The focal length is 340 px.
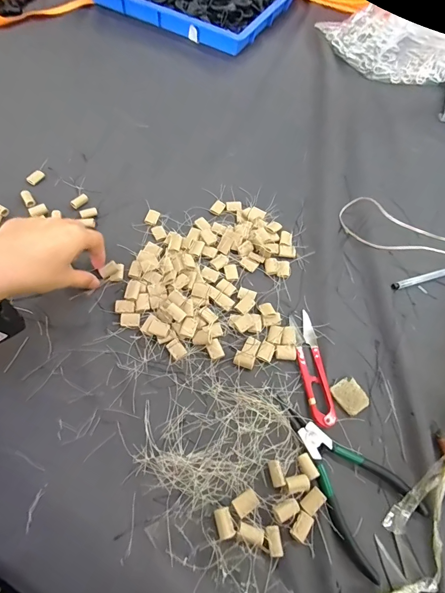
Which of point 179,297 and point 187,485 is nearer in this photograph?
point 187,485

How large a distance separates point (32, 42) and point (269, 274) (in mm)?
636

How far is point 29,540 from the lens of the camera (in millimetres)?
257

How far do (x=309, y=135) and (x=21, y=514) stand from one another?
564 millimetres

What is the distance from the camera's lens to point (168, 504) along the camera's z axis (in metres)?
0.28

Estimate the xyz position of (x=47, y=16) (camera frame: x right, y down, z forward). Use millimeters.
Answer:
(-346, -551, 647)

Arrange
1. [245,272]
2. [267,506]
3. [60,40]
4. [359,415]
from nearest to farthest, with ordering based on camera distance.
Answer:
[267,506]
[359,415]
[245,272]
[60,40]

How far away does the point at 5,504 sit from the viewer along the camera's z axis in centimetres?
26.5

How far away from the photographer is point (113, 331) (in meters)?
0.35

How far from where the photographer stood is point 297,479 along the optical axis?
0.970 ft

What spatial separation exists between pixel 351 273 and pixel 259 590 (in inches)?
12.41

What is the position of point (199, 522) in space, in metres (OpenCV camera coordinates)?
(-0.019, 0.182, 0.275)

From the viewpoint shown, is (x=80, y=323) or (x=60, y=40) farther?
(x=60, y=40)

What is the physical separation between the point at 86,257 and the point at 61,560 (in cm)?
27.2

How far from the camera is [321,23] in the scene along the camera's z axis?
0.67 m

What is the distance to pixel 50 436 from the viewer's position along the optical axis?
0.29 metres

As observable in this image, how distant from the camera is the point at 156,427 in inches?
12.06

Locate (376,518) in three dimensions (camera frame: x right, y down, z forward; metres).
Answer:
(0.129, 0.186, 0.292)

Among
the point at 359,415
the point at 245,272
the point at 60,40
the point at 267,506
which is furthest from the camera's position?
the point at 60,40

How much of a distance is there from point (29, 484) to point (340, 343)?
0.32m

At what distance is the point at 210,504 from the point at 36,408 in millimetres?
175

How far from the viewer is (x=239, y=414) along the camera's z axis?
1.049 feet
